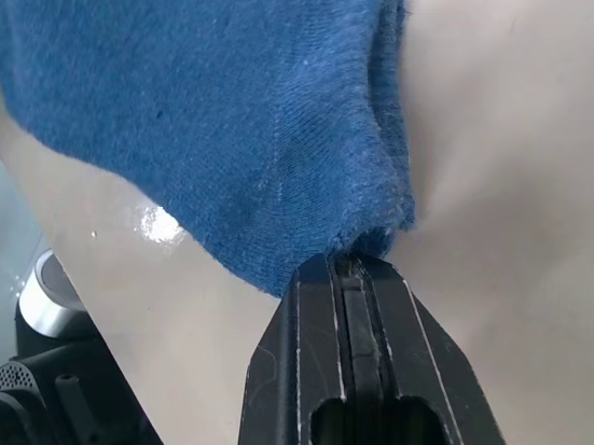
> I need to know if the sock near (203,105) is closer than 9 centimeters to the camera.
No
> Estimate the true distance between the sock near (203,105) and pixel (326,91). Give it in centimetres. No need to be exact.
4
> Which is the more faraway one, pixel (46,212) or pixel (558,106)?
pixel (46,212)
> What's the distance from my viewpoint to pixel (65,232) (centimetres)? No need to be exact.
19
> Of pixel (326,91) and pixel (178,50), is the latter farther from the camera?
Yes
